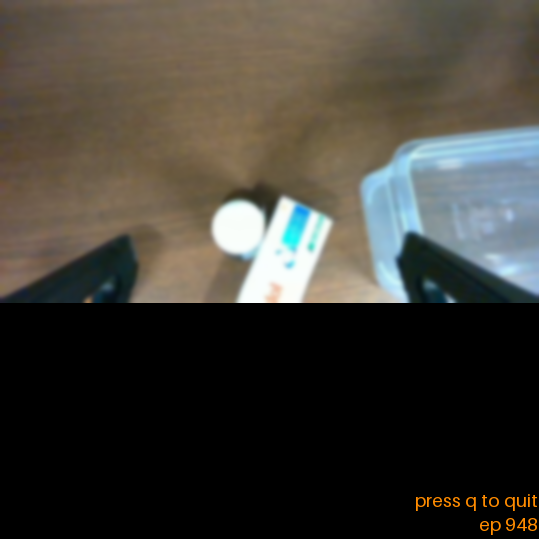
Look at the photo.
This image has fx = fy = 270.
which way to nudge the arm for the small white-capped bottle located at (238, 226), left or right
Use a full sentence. Compared with the jaws, the small white-capped bottle located at (238, 226) is off to the left.
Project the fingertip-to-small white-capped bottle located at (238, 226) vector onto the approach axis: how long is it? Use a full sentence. The forward distance from the fingertips along the approach axis to the small white-capped bottle located at (238, 226) is 4.9 cm.
